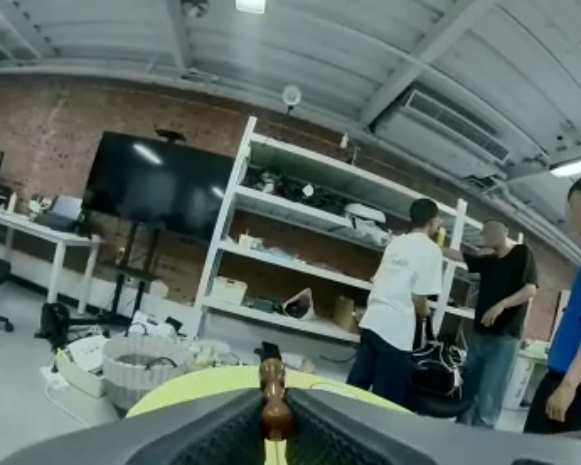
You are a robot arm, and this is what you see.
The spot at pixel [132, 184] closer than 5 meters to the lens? yes
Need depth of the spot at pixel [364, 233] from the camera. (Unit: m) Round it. 2.1 meters
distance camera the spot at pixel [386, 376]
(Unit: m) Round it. 1.3 meters
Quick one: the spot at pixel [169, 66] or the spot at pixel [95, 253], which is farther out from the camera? the spot at pixel [169, 66]
